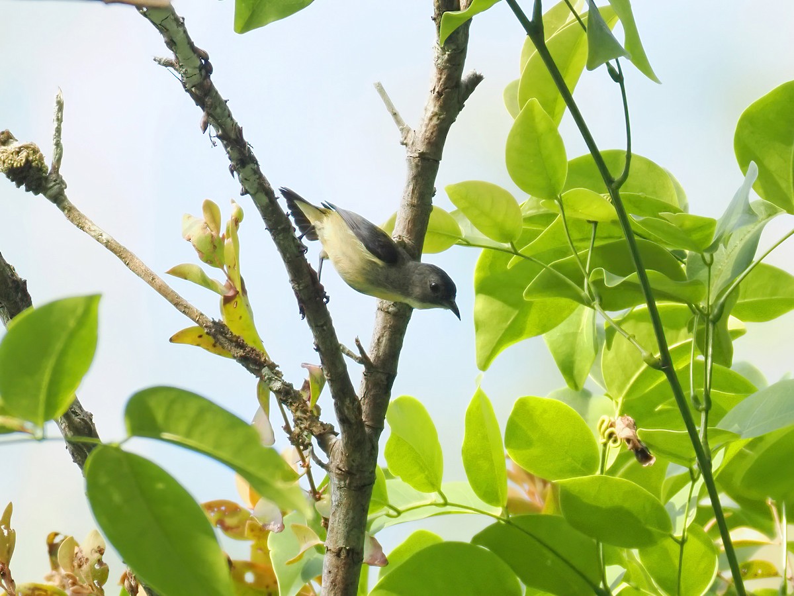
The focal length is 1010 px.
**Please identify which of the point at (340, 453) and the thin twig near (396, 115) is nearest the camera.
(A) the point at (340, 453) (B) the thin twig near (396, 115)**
(A) the point at (340, 453)

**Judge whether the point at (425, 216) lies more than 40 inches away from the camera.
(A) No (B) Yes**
(A) No

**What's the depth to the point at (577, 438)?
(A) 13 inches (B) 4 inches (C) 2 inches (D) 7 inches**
(A) 13 inches

